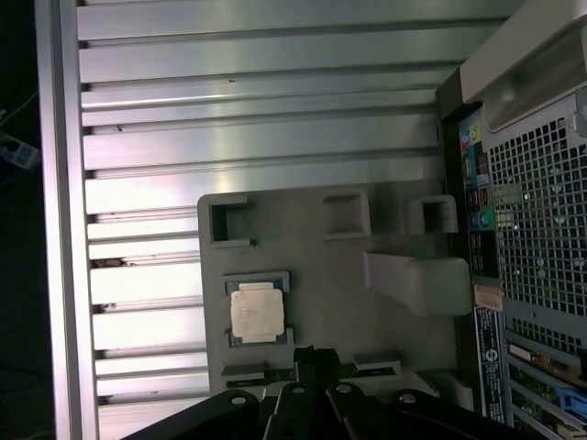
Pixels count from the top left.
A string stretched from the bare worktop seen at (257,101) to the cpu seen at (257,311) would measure 7.3 in.
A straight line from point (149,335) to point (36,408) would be 44.1 in long.
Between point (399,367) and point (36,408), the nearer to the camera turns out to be point (399,367).
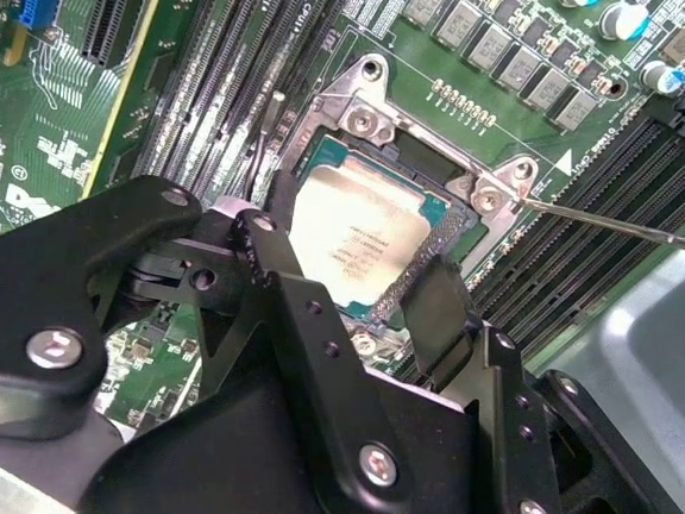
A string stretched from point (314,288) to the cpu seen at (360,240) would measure 2.6 in.
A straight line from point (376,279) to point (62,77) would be 4.6 in long.
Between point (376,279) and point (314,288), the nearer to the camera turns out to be point (314,288).
